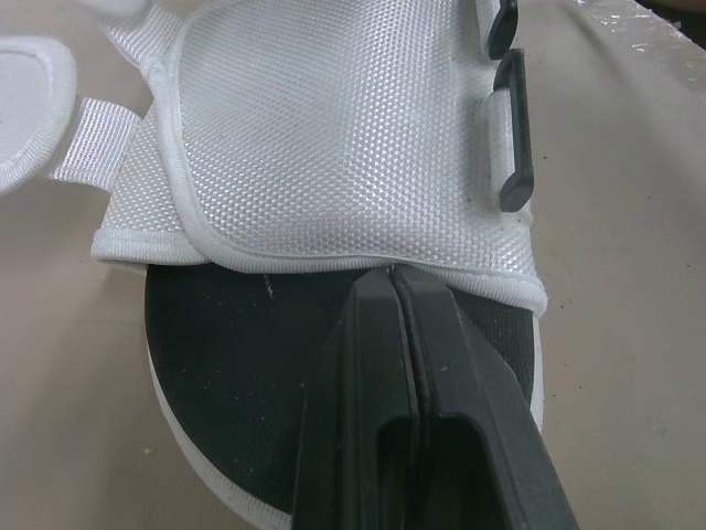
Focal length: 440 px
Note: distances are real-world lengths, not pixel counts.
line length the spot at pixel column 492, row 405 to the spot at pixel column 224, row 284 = 6.9 centimetres
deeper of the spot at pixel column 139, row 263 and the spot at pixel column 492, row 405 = the spot at pixel column 139, row 263
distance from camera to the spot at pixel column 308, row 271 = 9.8 centimetres
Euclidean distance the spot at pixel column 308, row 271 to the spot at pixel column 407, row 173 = 3.2 centimetres
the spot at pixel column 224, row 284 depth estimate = 10.4 centimetres
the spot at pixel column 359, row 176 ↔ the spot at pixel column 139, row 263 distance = 6.1 centimetres
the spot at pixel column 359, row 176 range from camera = 10.0 centimetres
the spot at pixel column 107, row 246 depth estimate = 10.9 centimetres
